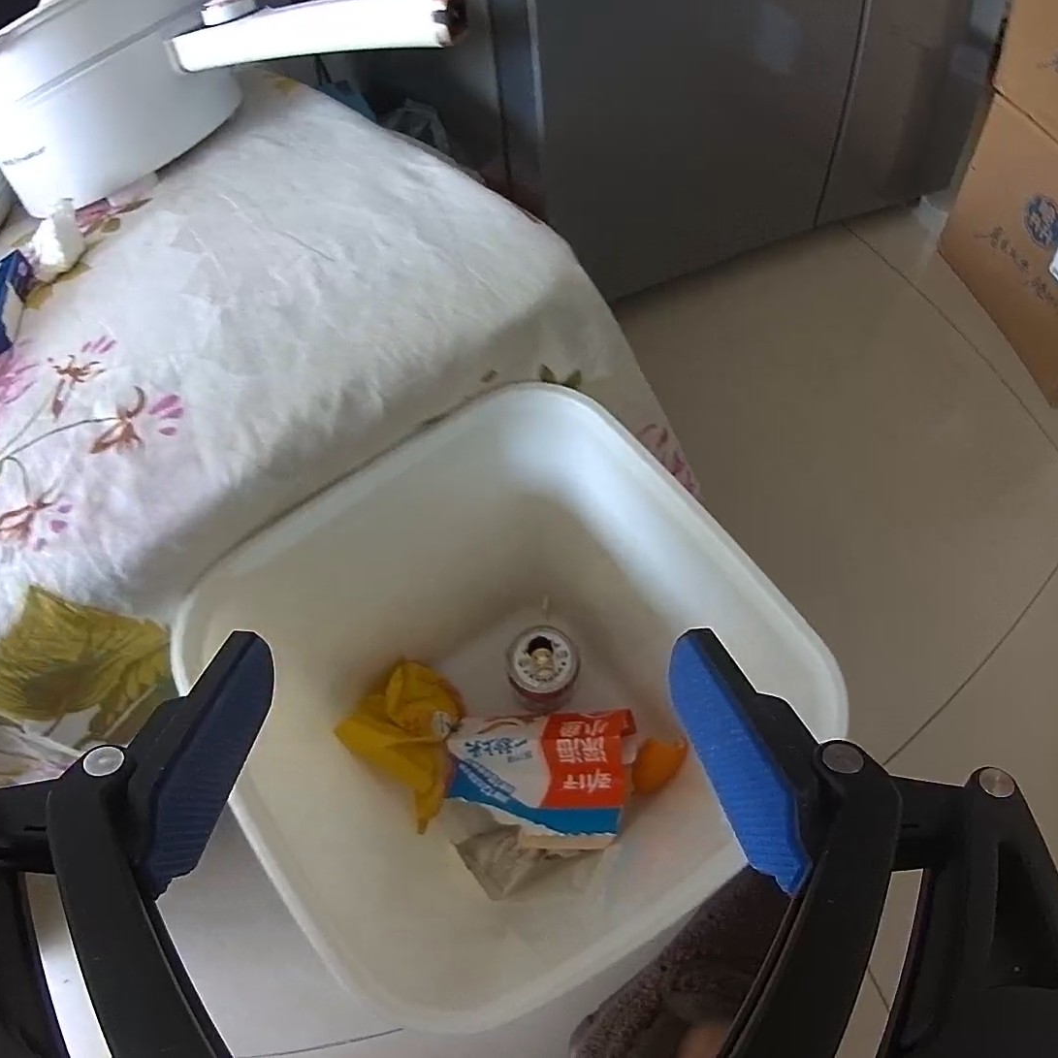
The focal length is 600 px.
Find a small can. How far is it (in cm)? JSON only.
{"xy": [545, 661], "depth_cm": 38.4}
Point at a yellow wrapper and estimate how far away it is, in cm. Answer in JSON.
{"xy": [400, 717], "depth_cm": 39.2}
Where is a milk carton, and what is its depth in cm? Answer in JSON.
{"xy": [548, 776], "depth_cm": 35.6}
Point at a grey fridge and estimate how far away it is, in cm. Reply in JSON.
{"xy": [711, 40], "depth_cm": 36.7}
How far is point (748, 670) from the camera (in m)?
0.232
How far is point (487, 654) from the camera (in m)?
0.456
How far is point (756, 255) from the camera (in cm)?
66.9
